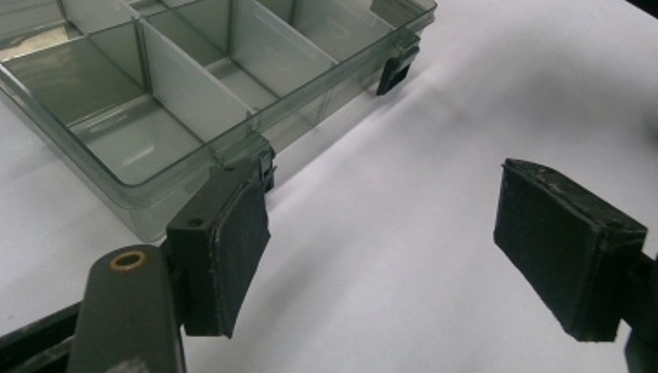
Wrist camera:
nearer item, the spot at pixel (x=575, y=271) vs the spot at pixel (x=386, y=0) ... spot at pixel (x=575, y=271)
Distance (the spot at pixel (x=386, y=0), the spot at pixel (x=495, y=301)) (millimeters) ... 182
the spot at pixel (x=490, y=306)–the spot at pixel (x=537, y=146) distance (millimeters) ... 120
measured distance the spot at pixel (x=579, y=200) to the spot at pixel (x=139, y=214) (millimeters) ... 115
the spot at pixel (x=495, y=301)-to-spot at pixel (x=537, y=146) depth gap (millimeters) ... 67
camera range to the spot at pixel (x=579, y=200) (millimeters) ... 67
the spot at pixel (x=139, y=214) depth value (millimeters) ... 116
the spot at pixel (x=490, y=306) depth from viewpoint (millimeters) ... 161
